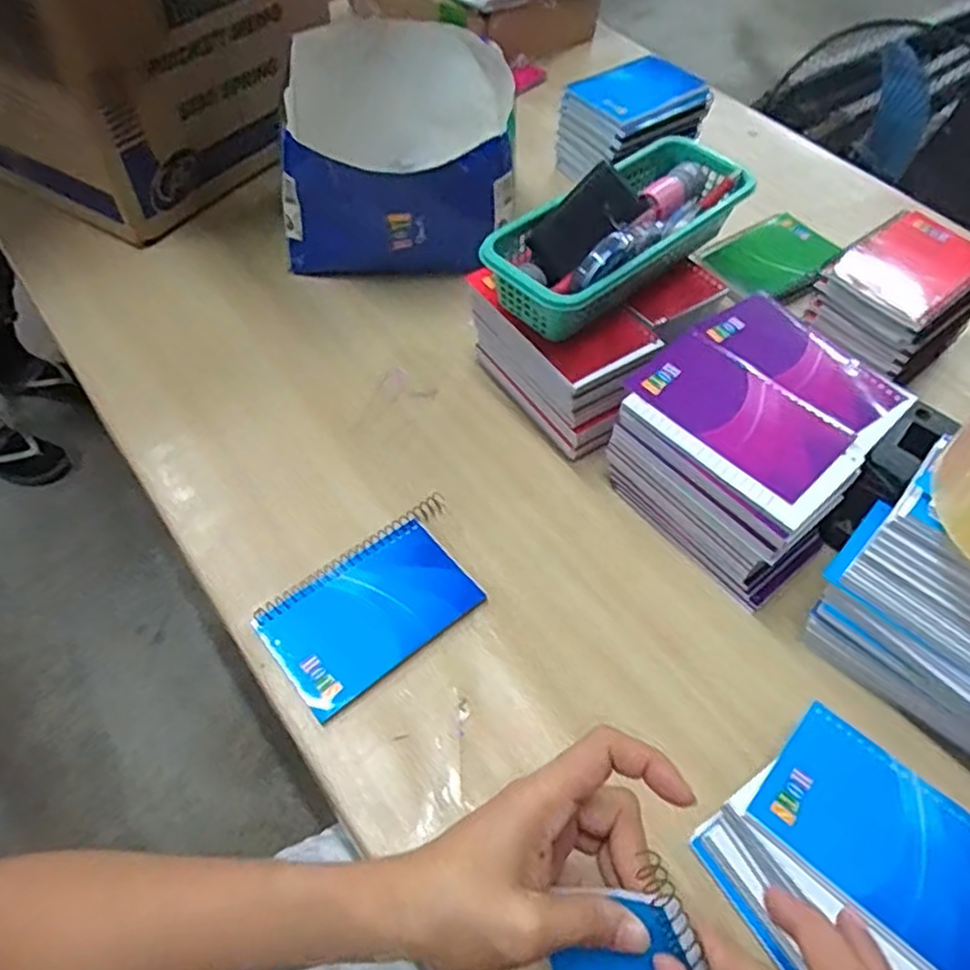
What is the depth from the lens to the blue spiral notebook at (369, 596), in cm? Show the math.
Edges: (256, 634), (442, 504)
Physical size across the line of sight ≈ 14.8 cm
Apparent size = √((442 - 256)² + (634 - 504)²) = 227 px
Focal length ≈ 710 px
Depth = focal length × physical size / apparent size = 710 × 14.8 / 227 = 46.3 cm
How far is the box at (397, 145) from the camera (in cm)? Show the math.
Edges: (397, 19), (397, 274)
Physical size across the line of sight ≈ 23.2 cm
Apparent size = 274 - 19 = 255 px
Depth = focal length × physical size / apparent size = 710 × 23.2 / 255 = 64.6 cm
